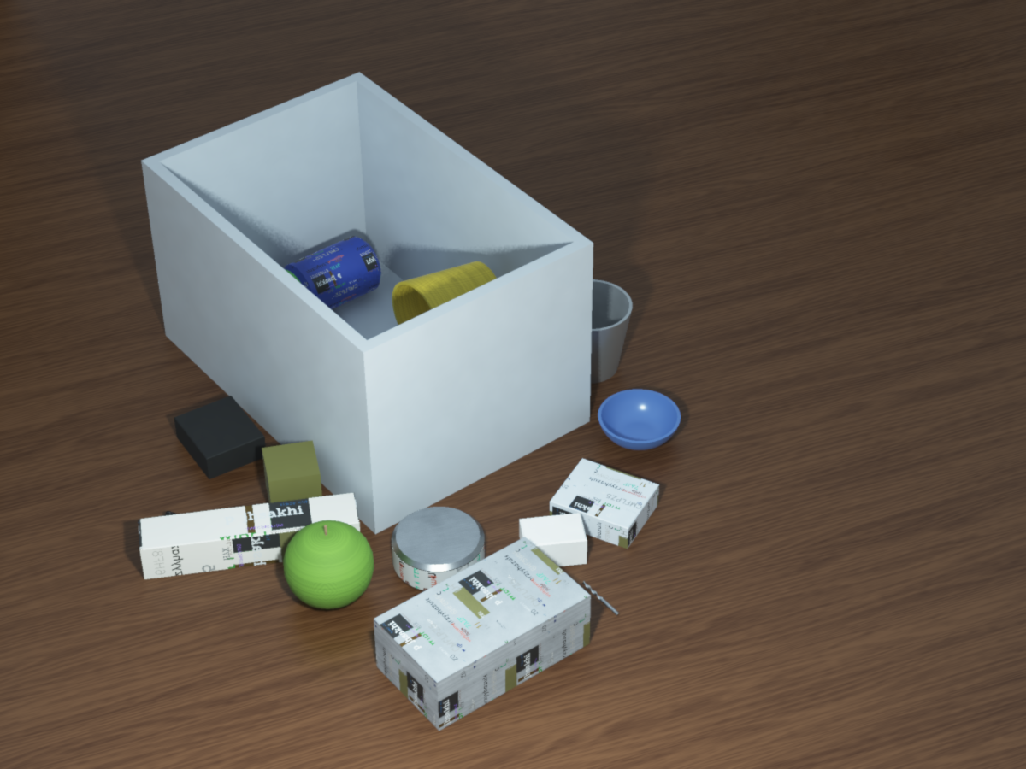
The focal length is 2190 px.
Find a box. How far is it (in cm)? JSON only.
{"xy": [220, 437], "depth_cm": 211.9}
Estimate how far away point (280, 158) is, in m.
2.240
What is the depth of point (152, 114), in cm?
260.7
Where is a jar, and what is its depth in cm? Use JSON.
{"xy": [339, 272], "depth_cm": 227.5}
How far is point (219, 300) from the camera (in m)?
2.128
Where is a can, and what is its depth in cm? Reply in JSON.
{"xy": [435, 545], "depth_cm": 199.2}
